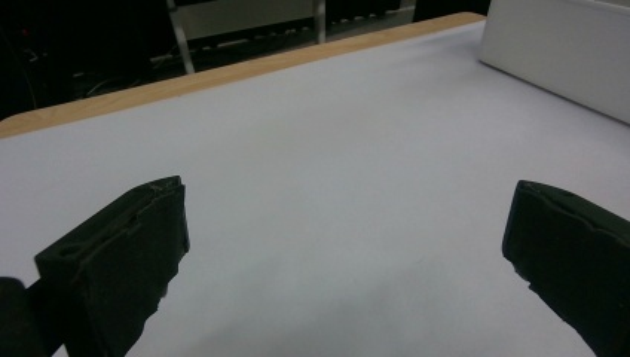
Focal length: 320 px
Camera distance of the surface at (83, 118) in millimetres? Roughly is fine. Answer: 369 millimetres
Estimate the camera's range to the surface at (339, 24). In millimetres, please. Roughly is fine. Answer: 2386 millimetres
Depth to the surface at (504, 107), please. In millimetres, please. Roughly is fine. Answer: 344 millimetres
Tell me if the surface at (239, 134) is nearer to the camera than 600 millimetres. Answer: Yes
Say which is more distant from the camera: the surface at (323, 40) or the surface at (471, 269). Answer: The surface at (323, 40)
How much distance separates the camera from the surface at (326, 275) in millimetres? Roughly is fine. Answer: 202 millimetres
